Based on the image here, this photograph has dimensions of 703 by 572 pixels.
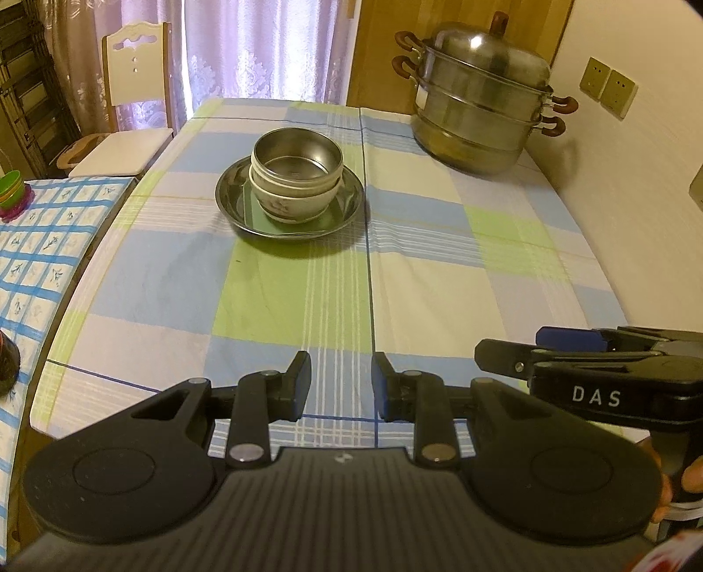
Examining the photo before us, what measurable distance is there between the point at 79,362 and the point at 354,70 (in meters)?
0.80

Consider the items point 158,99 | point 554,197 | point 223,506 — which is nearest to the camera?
point 223,506

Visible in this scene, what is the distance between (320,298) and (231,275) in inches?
4.44

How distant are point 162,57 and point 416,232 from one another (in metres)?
1.37

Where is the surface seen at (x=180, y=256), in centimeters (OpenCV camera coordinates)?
(-21.2, -2.7, 39.1)

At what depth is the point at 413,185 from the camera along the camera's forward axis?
0.56m

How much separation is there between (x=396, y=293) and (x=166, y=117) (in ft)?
4.81

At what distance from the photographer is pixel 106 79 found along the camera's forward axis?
1029 millimetres

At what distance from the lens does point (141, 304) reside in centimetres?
33.9

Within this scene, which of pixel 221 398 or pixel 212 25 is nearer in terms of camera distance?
pixel 221 398

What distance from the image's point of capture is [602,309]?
0.43 m

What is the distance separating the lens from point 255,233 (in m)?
0.39

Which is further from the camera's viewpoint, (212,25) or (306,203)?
(212,25)

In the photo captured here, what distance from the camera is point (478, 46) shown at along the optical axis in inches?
17.07

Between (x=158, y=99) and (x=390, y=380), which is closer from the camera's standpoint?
(x=390, y=380)

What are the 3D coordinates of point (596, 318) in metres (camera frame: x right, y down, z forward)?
(0.416, 0.068, 0.414)

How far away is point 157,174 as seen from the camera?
493 millimetres

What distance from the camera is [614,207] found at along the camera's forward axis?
0.47 m

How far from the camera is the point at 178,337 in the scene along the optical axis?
1.058ft

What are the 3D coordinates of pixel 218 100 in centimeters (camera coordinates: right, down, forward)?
(-31.9, -45.5, 71.2)

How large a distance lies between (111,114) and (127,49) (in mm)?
350

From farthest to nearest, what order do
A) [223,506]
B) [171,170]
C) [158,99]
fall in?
1. [158,99]
2. [171,170]
3. [223,506]

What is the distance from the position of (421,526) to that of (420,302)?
0.37 m
